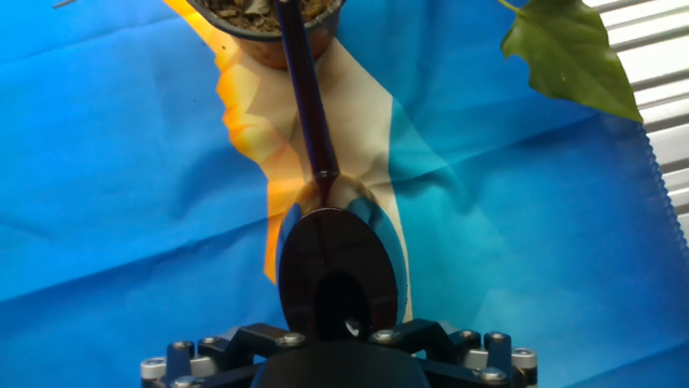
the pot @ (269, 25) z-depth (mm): 339
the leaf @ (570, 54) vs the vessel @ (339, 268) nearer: vessel
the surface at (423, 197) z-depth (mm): 446
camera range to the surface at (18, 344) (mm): 443
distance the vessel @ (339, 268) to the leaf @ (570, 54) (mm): 259
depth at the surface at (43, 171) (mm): 458
